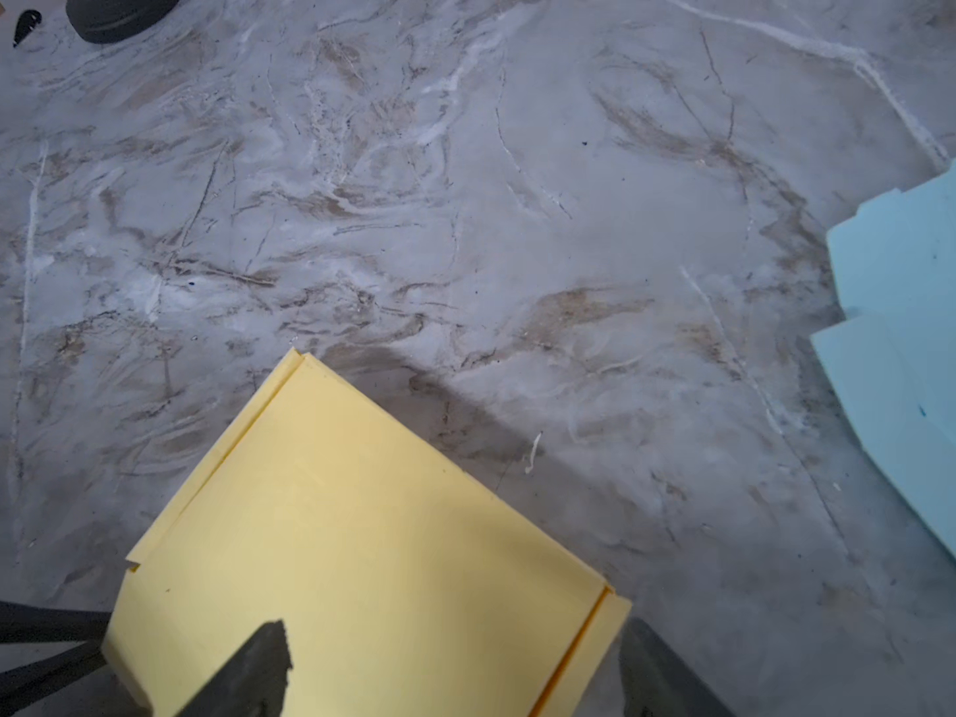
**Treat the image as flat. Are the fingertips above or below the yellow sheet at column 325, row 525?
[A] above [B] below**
B

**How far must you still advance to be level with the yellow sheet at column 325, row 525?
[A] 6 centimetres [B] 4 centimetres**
A

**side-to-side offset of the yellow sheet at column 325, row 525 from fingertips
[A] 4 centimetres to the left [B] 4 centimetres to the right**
A

